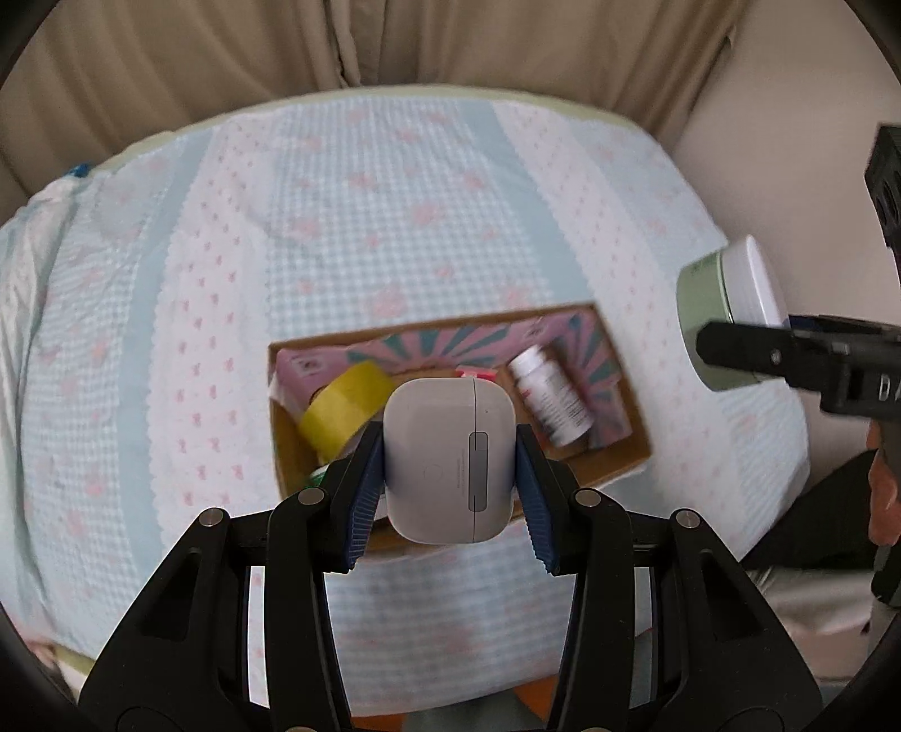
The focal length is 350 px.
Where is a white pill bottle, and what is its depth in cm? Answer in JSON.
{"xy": [555, 403], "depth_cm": 33.9}
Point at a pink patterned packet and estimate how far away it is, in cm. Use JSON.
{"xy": [444, 340], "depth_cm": 31.5}
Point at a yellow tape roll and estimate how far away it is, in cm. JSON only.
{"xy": [340, 407], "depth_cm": 25.6}
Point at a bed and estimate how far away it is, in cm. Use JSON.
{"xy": [393, 197], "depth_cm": 47.6}
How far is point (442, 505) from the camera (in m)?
0.103
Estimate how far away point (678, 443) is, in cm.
38.3
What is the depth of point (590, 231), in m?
0.520
